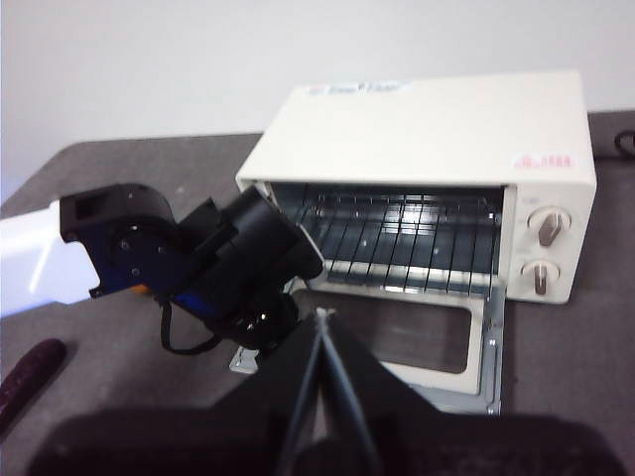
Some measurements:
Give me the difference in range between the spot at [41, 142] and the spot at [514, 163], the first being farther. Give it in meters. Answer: 0.725
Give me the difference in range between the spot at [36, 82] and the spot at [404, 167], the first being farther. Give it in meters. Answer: 0.563
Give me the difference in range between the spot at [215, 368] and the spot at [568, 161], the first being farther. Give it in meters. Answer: 0.162
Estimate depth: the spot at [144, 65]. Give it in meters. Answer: 0.928
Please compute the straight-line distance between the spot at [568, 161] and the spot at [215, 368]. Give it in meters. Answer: 0.460
